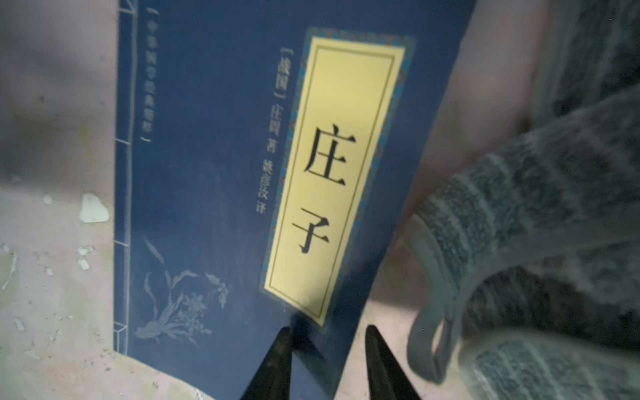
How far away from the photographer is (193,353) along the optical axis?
128mm

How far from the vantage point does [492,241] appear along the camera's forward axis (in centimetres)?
7.8

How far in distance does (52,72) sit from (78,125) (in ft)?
0.083

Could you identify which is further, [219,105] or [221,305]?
[221,305]

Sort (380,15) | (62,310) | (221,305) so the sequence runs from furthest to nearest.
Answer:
(62,310)
(221,305)
(380,15)

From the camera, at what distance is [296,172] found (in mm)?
88

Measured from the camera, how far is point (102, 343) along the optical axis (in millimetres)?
155

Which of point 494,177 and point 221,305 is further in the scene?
point 221,305

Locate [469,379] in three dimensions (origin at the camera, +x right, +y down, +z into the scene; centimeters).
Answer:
(6.5, 7.1, 9.7)

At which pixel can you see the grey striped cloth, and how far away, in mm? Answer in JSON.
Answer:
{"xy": [554, 208], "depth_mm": 71}

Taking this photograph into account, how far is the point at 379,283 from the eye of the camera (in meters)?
0.109

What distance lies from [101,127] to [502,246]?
188 mm

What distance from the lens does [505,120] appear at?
0.279ft

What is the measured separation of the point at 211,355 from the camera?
12.5cm

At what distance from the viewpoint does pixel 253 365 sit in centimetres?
11.8

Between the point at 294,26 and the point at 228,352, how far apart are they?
14.5 cm

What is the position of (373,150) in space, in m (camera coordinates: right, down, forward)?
(0.019, -0.017, 0.079)
